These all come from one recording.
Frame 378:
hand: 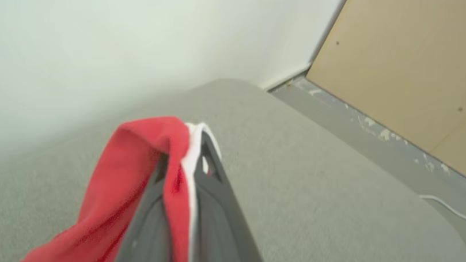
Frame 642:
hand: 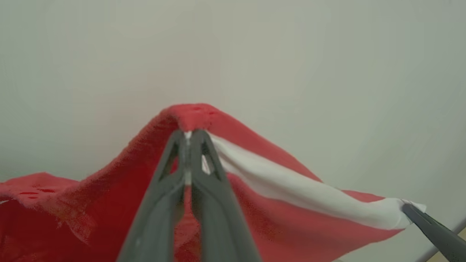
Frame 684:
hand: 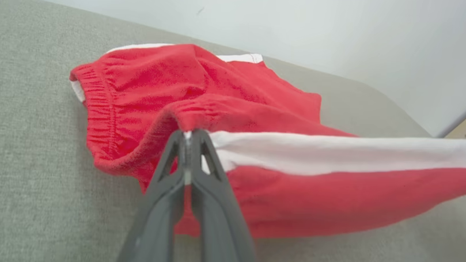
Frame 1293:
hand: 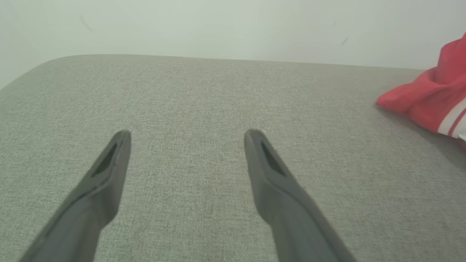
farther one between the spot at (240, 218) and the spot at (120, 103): The spot at (120, 103)
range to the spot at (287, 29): 64 cm
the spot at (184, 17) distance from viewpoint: 61 cm
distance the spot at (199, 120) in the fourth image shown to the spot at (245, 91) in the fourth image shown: 9 cm
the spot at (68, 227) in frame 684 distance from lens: 15 cm
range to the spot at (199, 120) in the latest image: 31 cm
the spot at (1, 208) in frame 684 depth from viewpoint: 13 cm
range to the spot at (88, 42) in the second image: 31 cm
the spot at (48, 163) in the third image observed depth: 16 cm
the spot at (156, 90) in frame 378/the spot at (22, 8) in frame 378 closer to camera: The spot at (22, 8) in frame 378
